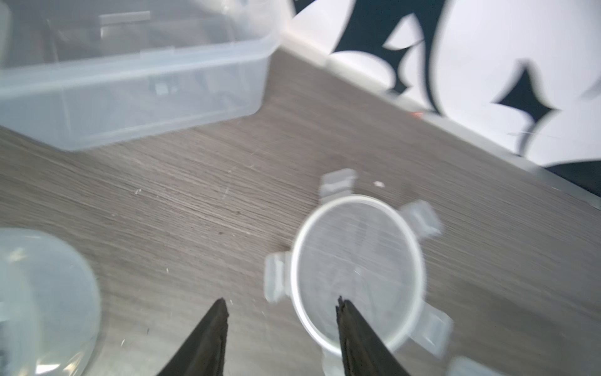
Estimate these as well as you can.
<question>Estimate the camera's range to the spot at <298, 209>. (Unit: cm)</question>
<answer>22.6 cm</answer>
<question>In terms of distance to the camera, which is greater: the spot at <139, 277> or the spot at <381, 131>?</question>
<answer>the spot at <381, 131></answer>
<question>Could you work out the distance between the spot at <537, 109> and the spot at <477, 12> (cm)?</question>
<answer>15.0 cm</answer>
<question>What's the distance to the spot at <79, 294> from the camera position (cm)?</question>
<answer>17.9 cm</answer>
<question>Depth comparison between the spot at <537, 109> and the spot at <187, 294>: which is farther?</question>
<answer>the spot at <537, 109></answer>
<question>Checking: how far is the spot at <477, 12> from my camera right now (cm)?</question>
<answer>20.3 cm</answer>
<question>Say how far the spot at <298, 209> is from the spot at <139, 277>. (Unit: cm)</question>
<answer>15.8 cm</answer>
